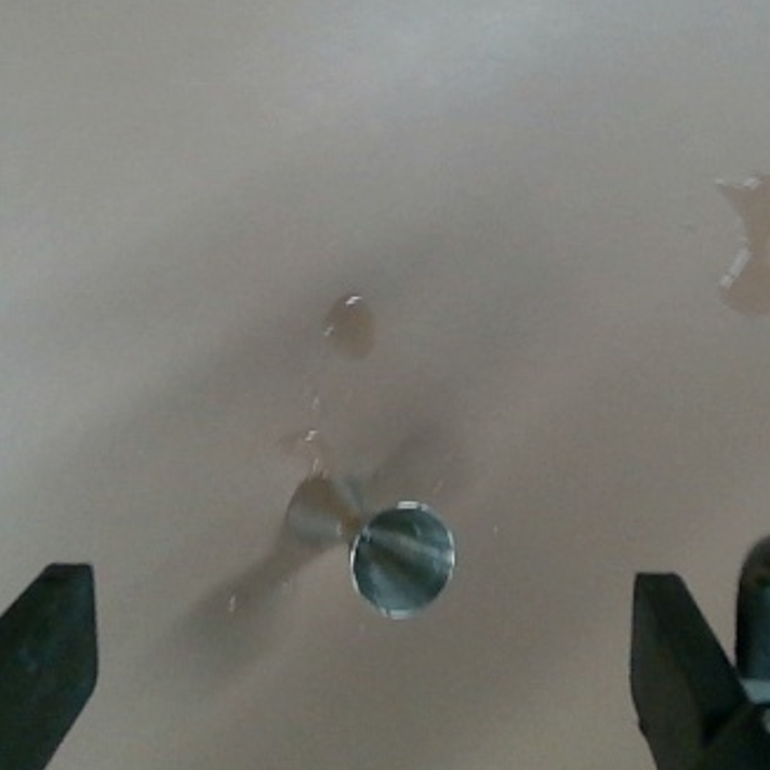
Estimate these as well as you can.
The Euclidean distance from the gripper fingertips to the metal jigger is 25.3 centimeters.
